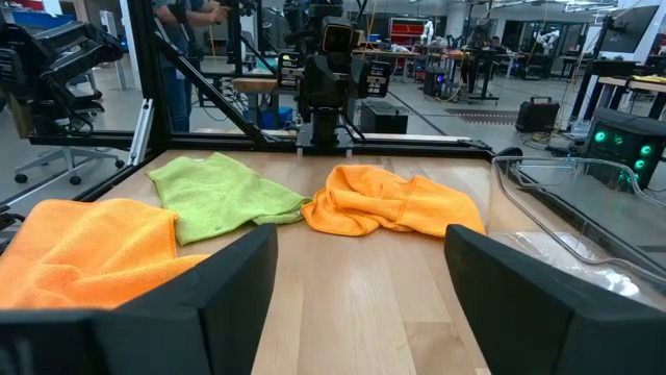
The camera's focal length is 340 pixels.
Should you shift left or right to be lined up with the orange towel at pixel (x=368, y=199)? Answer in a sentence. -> In this image, the orange towel at pixel (x=368, y=199) sits on the gripper's right.
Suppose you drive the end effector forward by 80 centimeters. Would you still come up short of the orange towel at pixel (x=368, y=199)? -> no
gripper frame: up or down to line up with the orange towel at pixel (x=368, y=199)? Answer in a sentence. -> To aim directly at the orange towel at pixel (x=368, y=199), the end effector must shift, in its own frame, down.
